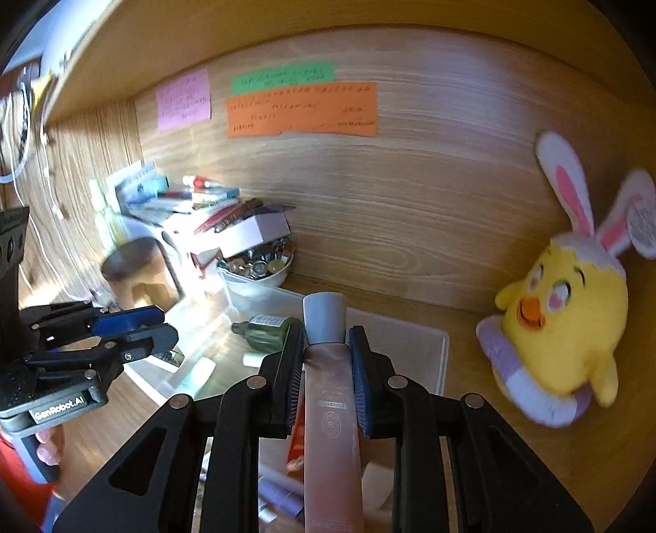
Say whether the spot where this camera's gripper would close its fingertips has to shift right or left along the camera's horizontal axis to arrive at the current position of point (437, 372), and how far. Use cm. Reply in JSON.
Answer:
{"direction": "right", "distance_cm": 8.8}

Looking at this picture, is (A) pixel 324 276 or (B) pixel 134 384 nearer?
(B) pixel 134 384

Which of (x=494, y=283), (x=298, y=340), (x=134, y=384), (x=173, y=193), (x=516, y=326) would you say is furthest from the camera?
(x=173, y=193)

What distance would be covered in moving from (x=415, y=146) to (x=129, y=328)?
0.308 m

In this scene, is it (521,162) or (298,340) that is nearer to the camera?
(298,340)

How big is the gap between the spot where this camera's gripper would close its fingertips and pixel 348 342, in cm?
2.0

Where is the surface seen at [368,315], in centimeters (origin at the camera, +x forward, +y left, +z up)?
(22.3, -4.0, -3.9)

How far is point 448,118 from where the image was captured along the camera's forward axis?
201 mm

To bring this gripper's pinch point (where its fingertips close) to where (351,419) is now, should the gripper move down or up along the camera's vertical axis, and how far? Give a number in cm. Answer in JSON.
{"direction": "down", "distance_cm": 2.3}

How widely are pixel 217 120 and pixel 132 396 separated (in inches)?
15.20

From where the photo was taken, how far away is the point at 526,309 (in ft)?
0.593

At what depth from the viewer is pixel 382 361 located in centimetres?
9.1

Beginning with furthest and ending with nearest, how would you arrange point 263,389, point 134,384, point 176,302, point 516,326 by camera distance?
point 176,302 > point 134,384 > point 516,326 > point 263,389

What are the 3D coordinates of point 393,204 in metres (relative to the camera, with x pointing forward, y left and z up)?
(0.282, -0.082, 0.080)

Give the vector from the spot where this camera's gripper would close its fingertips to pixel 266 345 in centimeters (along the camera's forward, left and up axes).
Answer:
(11.6, 5.9, -3.8)

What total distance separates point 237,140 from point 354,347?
32.8 centimetres

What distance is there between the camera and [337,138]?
262mm

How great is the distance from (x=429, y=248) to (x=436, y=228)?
29 mm

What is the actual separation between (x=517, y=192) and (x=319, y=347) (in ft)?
0.867

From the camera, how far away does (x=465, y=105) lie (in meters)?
0.184

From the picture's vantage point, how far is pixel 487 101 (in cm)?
17.1

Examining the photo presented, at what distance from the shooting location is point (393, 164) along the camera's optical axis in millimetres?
255

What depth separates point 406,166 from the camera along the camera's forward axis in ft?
0.822

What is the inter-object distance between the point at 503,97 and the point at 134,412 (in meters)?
0.520

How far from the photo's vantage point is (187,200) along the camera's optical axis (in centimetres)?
30.5

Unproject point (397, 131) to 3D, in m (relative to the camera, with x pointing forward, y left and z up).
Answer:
(0.232, -0.078, 0.150)

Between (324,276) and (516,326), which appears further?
(324,276)
